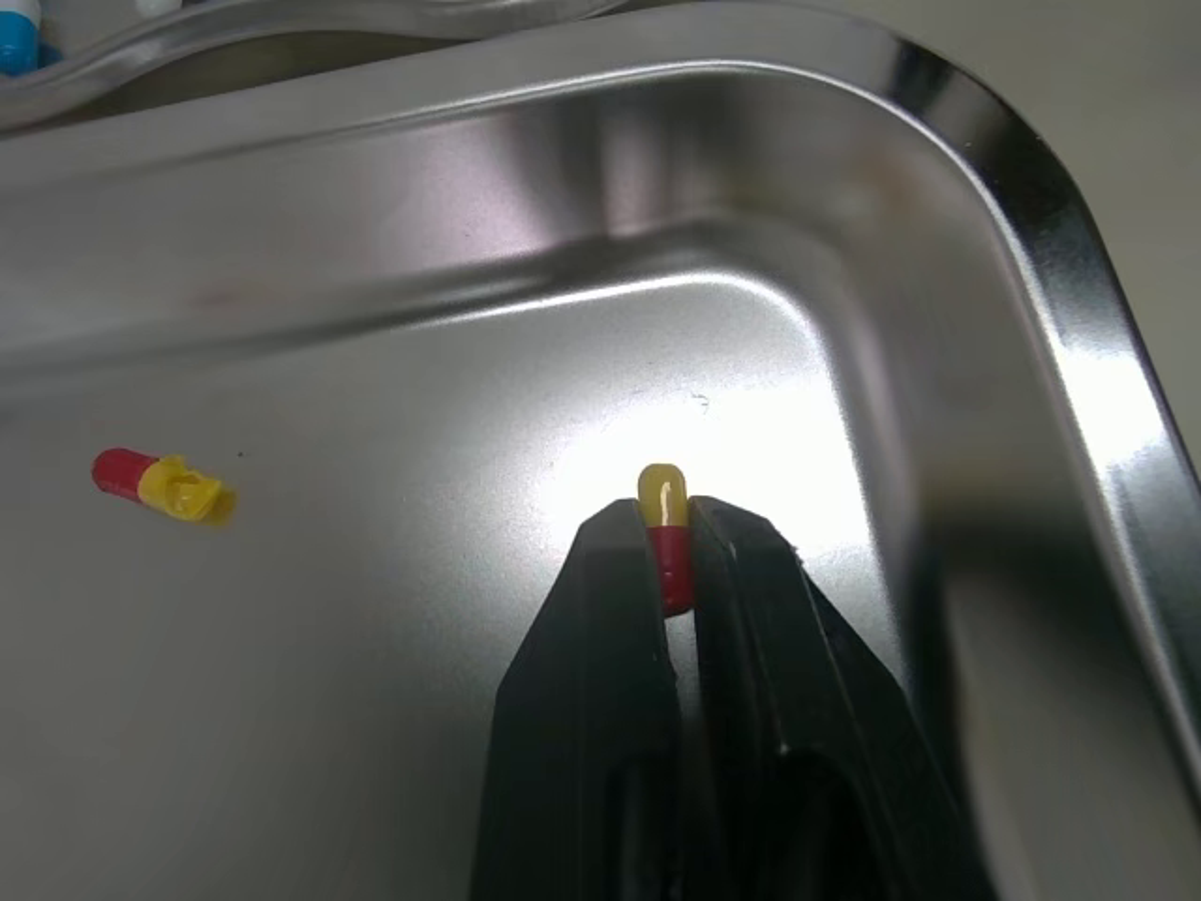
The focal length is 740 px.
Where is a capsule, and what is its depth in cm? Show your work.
Pixel: (661, 483)
Edge pixels: (659, 463), (674, 615)
Apparent size = √((674 - 659)² + (615 - 463)²) = 153 px
Real size ≈ 2.2 cm
Depth = focal length × real size / apparent size = 740 × 2.2 / 153 = 10.6 cm
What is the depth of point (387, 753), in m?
0.103
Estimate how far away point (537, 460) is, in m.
0.113
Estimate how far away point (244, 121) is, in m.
0.104
